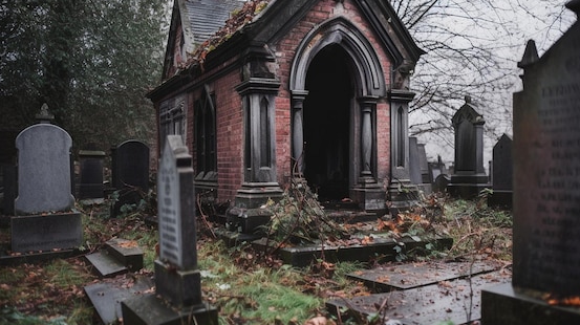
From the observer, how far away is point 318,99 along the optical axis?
10.6 metres

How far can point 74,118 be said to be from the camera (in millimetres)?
19569

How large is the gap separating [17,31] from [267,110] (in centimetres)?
938

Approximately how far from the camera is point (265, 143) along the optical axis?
7378 millimetres

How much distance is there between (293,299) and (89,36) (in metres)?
14.4

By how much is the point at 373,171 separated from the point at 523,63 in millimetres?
4654

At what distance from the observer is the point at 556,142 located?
9.97 feet

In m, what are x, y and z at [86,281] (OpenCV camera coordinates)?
(-2.53, 1.48, 5.52)

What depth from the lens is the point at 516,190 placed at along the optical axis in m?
3.30

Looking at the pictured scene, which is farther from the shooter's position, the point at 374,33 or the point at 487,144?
the point at 487,144

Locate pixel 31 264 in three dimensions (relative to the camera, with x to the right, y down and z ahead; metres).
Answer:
(-3.65, 1.45, 6.30)

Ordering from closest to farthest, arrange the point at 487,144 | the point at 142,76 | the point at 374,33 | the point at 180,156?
the point at 180,156
the point at 374,33
the point at 142,76
the point at 487,144

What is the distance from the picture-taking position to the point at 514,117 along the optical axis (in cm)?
336

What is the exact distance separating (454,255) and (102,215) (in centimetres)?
817

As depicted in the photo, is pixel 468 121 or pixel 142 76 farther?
pixel 142 76

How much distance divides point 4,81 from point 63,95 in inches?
95.3

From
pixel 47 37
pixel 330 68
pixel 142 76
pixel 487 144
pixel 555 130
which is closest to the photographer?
pixel 555 130

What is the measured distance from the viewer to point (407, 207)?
8.18 meters

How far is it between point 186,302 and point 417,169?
29.2 ft

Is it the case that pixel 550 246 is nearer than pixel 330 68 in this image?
Yes

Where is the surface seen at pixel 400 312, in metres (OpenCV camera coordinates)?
(1.01, 1.38, 4.02)

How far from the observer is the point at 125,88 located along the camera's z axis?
20.9 metres

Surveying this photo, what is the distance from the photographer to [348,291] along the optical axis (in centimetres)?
502
